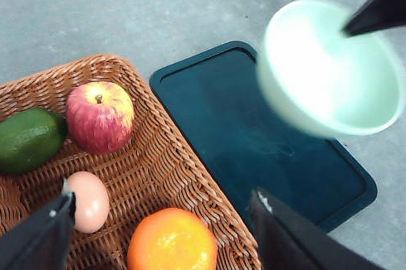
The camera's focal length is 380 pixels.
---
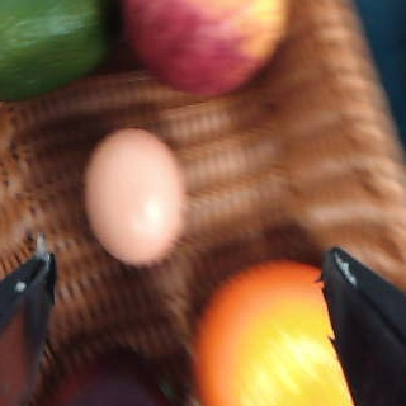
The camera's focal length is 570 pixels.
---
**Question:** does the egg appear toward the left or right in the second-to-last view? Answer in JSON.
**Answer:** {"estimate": "left"}

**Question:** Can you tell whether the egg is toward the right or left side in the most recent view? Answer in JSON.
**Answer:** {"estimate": "left"}

